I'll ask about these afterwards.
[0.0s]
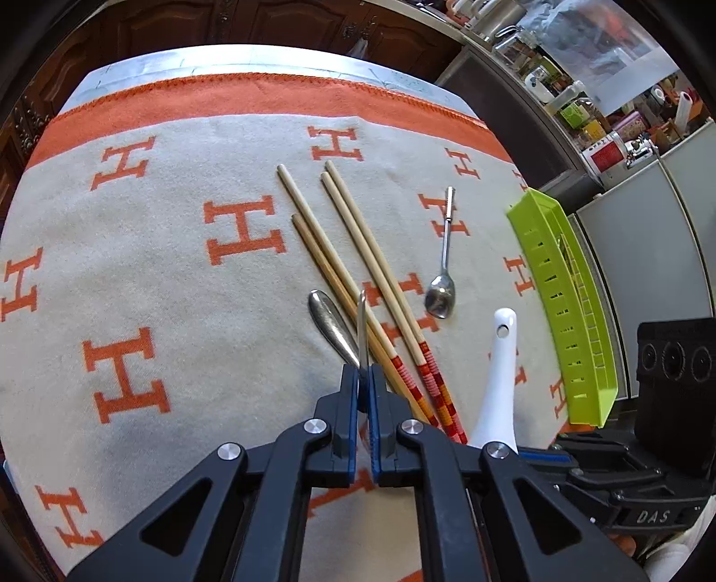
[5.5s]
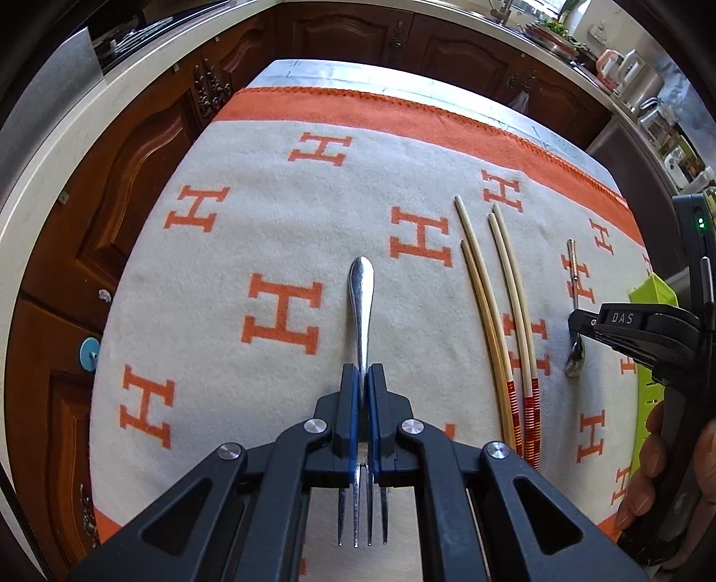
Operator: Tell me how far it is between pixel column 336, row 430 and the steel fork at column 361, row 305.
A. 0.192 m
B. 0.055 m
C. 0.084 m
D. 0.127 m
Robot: C. 0.084 m
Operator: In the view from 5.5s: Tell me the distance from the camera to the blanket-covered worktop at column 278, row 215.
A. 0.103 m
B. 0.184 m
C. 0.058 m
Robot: B. 0.184 m
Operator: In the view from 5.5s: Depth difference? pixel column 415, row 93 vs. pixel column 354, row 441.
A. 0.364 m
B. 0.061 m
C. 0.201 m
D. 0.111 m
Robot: C. 0.201 m
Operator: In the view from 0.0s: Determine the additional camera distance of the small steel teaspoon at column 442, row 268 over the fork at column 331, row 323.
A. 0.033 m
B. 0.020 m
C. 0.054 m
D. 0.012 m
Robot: C. 0.054 m
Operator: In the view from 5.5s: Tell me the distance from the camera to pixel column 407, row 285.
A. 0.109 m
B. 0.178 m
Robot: B. 0.178 m
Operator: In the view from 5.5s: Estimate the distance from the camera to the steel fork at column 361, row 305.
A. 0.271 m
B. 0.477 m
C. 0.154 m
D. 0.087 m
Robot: C. 0.154 m
